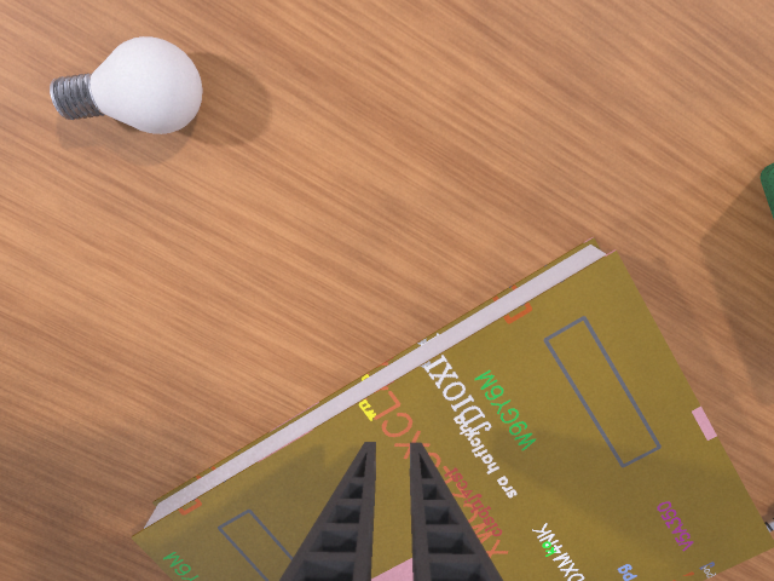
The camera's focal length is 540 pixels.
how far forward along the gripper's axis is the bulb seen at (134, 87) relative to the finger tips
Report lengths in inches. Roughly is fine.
1 inch ahead.
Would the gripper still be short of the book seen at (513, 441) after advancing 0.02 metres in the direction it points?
Yes
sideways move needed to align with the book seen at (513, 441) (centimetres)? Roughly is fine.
Should be 4 centimetres right.
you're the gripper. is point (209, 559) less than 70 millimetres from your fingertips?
No
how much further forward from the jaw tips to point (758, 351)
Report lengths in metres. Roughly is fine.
0.06 metres.
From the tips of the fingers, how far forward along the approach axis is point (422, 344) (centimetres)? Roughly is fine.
5 centimetres along the approach axis.
